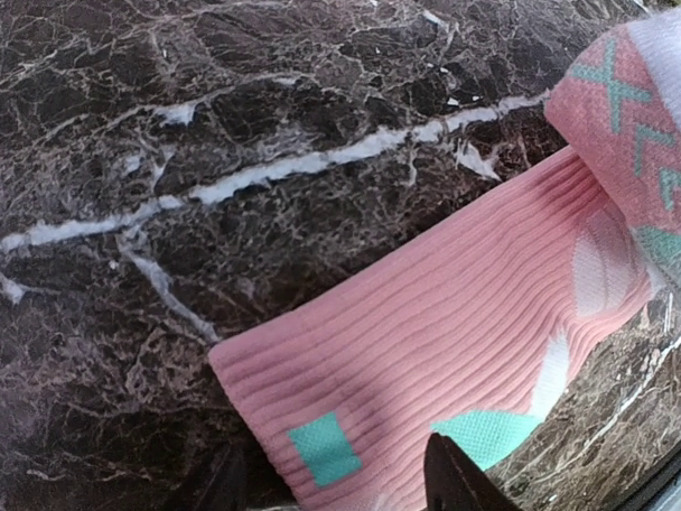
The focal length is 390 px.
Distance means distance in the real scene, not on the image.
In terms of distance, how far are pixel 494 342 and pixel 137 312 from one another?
105mm

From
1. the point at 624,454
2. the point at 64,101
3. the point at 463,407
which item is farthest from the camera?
the point at 624,454

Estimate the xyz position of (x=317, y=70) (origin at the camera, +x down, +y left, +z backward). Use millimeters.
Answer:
(-56, 7, -108)

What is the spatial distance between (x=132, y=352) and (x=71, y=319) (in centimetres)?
2.1

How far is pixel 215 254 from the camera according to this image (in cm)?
10.1

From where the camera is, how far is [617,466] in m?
0.169

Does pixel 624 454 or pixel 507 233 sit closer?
pixel 507 233

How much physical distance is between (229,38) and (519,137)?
10.8 centimetres

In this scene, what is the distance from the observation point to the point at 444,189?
12.1 centimetres

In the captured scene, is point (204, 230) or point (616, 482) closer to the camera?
point (204, 230)

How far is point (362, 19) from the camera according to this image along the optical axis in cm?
11.1

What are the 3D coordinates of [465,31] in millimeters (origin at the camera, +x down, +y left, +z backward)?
(-84, -48, -124)

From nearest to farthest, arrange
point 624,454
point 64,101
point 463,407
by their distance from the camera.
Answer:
point 64,101 → point 463,407 → point 624,454

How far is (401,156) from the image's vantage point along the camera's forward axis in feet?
0.383

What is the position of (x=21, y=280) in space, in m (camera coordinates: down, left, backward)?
(0.007, 0.091, -0.083)

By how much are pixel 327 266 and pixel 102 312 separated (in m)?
0.066

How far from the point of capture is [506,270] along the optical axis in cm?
11.5

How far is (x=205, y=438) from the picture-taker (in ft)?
0.330

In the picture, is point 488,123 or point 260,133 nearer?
point 260,133

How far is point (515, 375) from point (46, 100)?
16.9 centimetres

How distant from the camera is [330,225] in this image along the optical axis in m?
0.110

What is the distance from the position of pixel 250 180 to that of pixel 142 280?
4.1 centimetres

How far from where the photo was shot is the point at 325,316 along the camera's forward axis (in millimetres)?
101
